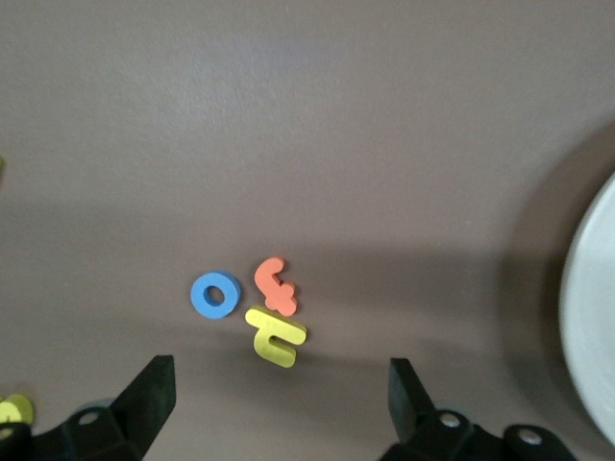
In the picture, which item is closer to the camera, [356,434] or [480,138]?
[480,138]

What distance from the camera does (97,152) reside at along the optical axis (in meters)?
0.197

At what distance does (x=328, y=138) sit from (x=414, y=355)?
4.88 inches

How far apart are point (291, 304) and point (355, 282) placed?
3.5cm

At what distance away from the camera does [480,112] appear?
0.183 meters

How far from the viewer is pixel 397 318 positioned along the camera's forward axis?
0.198 meters

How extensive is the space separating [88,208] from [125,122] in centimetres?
5.1

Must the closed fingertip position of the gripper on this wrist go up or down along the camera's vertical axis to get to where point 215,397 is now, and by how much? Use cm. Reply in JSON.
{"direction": "down", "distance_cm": 3.4}

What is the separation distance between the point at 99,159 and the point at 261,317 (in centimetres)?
12.1

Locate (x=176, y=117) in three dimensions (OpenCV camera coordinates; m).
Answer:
(-0.069, -0.060, 0.192)

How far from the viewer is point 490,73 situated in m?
0.181

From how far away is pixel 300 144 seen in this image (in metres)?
0.190

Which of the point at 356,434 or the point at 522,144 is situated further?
the point at 356,434

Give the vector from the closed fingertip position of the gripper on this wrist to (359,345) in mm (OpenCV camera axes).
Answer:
(38, 1, 37)

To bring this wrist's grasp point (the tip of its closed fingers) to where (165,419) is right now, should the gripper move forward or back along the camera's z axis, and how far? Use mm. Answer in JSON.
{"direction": "back", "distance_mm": 23}

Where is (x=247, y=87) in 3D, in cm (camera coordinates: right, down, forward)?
(-3.2, -7.3, 18.9)

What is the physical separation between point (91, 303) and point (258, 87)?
0.491ft

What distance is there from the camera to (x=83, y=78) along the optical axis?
0.193 meters

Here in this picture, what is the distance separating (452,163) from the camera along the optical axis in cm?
18.7

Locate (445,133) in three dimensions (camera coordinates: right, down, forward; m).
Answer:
(0.068, -0.049, 0.186)

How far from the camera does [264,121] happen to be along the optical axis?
19.0 cm

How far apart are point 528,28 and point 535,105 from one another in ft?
0.120

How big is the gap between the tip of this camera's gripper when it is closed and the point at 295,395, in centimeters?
5.2

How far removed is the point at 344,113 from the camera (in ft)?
0.615
